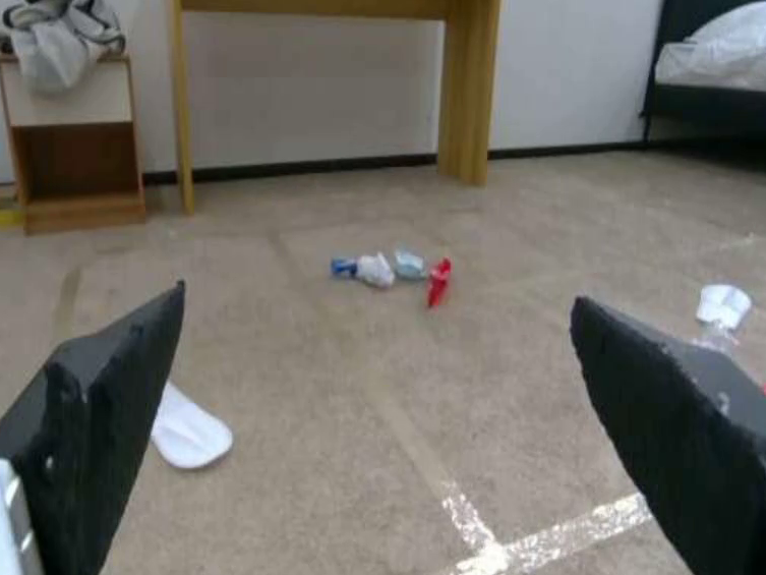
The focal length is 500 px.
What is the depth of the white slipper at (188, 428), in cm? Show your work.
Actual size ≈ 9.8 cm
Edge pixels: (165, 459), (202, 410)
Size in pixels = √((202 − 165)² + (459 − 410)²) = 61 px
Distance = focal length × actual size ÷ size in pixels = 500 × 9.8 ÷ 61 = 80.3 cm
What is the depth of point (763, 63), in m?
2.552
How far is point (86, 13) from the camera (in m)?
1.574
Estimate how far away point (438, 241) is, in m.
1.687
